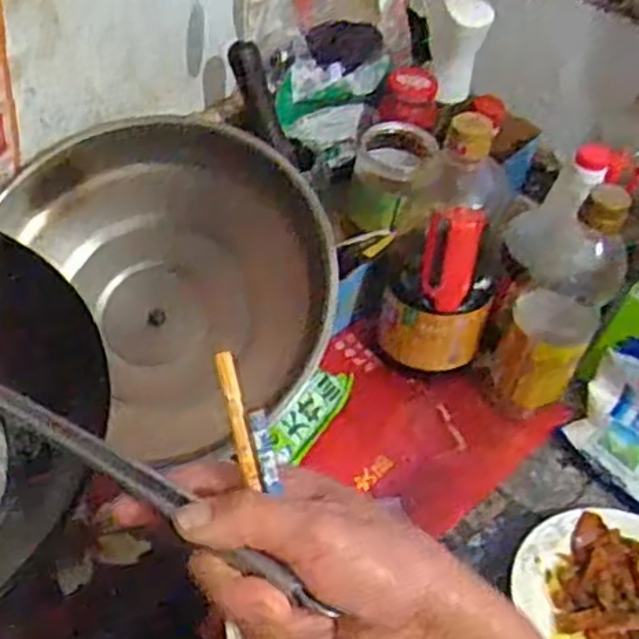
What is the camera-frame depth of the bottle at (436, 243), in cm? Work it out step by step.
Opposite edges: (472, 111), (421, 373)
True span across the line of sight ≈ 23.9 cm
Span in pixels = √((472 − 421)² + (373 − 111)²) = 267 px
Focal length ≈ 840 px
Distance = focal length × true span ÷ span in pixels = 840 × 23.9 ÷ 267 = 75.2 cm
